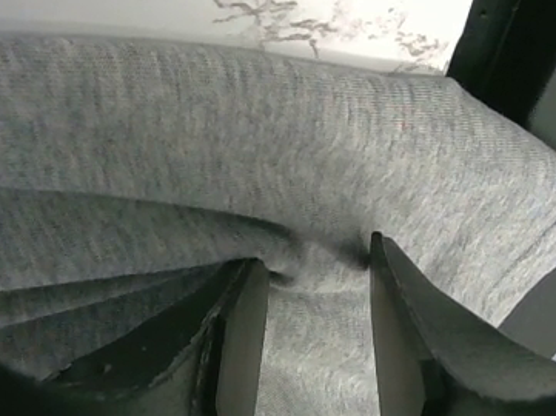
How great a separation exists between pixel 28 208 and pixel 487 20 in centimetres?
10.2

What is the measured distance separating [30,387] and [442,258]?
14.2 centimetres

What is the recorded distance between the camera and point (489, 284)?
183mm

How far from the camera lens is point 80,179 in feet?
0.36

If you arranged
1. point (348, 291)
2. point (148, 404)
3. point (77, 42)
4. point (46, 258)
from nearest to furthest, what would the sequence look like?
point (148, 404), point (77, 42), point (46, 258), point (348, 291)

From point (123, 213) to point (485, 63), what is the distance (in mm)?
90

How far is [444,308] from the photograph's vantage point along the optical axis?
0.10m

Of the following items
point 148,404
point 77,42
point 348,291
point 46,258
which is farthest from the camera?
point 348,291

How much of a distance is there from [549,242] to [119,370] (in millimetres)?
145

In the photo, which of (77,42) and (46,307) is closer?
(77,42)

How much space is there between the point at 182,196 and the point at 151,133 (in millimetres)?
18

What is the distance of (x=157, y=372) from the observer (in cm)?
7.1

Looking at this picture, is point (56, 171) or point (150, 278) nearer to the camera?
point (56, 171)

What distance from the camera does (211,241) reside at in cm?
13.1

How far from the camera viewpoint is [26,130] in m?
0.10

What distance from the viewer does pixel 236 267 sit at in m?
0.12

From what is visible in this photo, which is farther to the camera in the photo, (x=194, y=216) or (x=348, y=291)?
(x=348, y=291)

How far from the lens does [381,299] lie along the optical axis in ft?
0.41

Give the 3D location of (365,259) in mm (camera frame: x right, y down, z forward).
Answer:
(23, 13, 159)

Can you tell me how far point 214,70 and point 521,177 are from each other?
8.9cm

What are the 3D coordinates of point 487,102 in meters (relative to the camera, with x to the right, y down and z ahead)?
(0.054, -0.027, 0.151)

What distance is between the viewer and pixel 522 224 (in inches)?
6.54

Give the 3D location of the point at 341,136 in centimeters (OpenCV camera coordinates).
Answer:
(1.3, -1.5, 12.4)
